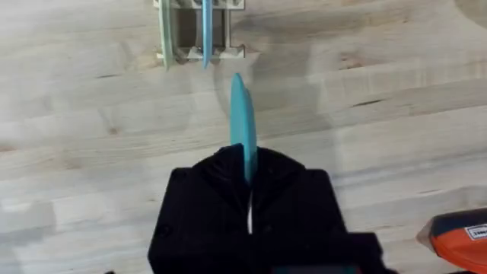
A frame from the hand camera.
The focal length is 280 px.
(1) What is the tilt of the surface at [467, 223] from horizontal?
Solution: 79 deg
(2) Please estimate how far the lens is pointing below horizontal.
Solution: 76 deg
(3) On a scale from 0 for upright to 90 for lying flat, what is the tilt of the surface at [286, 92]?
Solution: 90 deg
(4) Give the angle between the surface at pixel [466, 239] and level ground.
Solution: 48 deg
